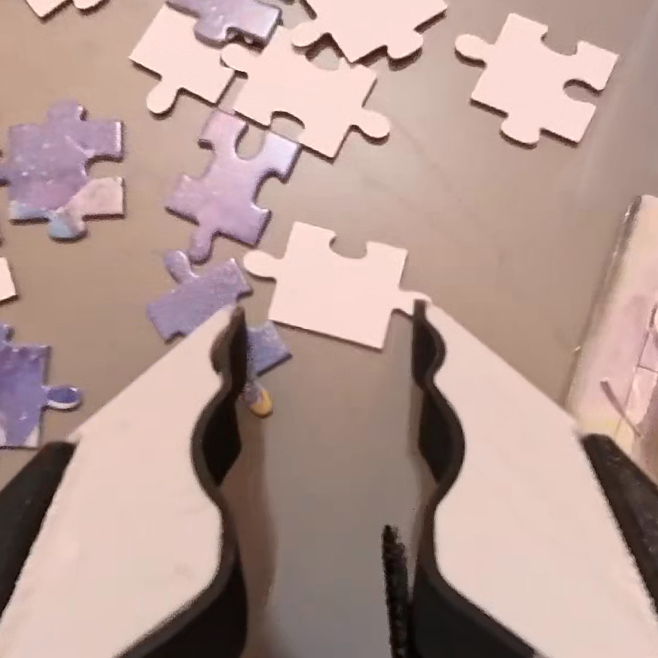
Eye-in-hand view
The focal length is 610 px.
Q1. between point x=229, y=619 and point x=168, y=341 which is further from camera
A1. point x=168, y=341

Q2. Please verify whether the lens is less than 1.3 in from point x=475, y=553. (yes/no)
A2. no

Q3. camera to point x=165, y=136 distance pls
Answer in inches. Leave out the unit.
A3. 6.8

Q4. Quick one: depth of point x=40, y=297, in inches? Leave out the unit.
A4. 6.5

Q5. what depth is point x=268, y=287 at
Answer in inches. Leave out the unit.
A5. 6.5

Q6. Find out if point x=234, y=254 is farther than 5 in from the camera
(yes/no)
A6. yes

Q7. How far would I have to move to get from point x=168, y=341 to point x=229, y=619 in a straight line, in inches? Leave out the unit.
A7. 4.0

